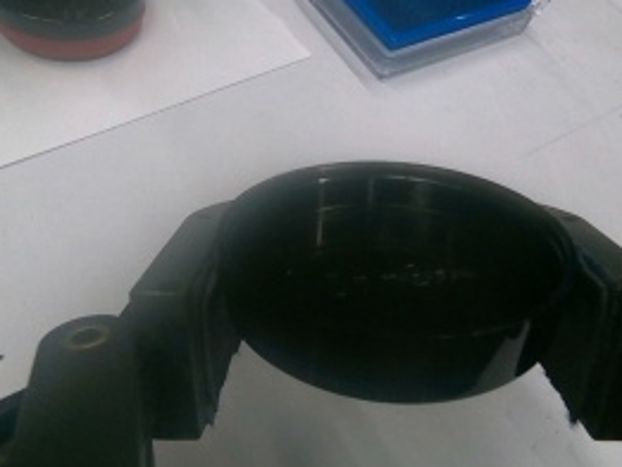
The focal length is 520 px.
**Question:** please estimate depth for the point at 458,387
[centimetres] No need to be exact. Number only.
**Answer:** 7

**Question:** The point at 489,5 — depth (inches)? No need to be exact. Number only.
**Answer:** 8

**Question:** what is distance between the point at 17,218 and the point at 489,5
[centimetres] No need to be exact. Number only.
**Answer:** 20

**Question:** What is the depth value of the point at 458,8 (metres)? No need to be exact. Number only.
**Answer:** 0.21

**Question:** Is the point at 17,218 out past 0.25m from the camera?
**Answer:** No

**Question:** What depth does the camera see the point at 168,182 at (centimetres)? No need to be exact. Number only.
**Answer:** 16

